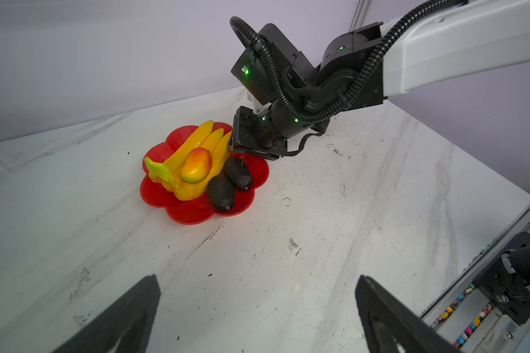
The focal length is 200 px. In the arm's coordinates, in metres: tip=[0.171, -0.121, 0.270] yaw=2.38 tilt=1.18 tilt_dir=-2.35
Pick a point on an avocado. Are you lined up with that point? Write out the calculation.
Avocado: at (237, 171)
Going straight down, the gripper lands at: (246, 338)
Error right in the picture ≈ -0.028 m
Error up in the picture ≈ 0.244 m
Picture right, in the arm's axes = (cos(yaw), sin(yaw)) = (cos(2.38), sin(2.38)) = (-0.724, 0.690)
Picture up, in the arm's axes = (-sin(yaw), cos(yaw)) = (-0.690, -0.724)
Move = error right × picture right + error up × picture up = -0.028 × (-0.724, 0.690) + 0.244 × (-0.690, -0.724) = (-0.148, -0.196) m
Goal = tip + move = (0.171, -0.121) + (-0.148, -0.196) = (0.023, -0.317) m
Length of the move = √((-0.148)² + (-0.196)²) = 0.246 m
Lined up (within 0.02 m)? 0.246 ≥ 0.02, so no
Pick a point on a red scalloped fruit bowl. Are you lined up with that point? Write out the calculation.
Red scalloped fruit bowl: at (188, 212)
Going straight down, the gripper lands at: (246, 338)
Error right in the picture ≈ -0.115 m
Error up in the picture ≈ 0.173 m
Picture right, in the arm's axes = (cos(yaw), sin(yaw)) = (cos(2.38), sin(2.38)) = (-0.724, 0.690)
Picture up, in the arm's axes = (-sin(yaw), cos(yaw)) = (-0.690, -0.724)
Move = error right × picture right + error up × picture up = -0.115 × (-0.724, 0.690) + 0.173 × (-0.690, -0.724) = (-0.036, -0.205) m
Goal = tip + move = (0.171, -0.121) + (-0.036, -0.205) = (0.135, -0.326) m
Length of the move = √((-0.036)² + (-0.205)²) = 0.208 m
Lined up (within 0.02 m)? 0.208 ≥ 0.02, so no
